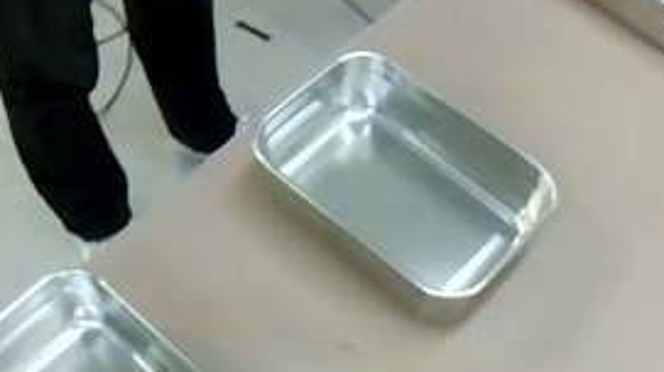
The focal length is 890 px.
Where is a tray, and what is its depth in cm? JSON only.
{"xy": [417, 194], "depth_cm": 60.3}
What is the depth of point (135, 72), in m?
1.856
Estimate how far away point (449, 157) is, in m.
0.600
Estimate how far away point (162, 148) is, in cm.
175.7
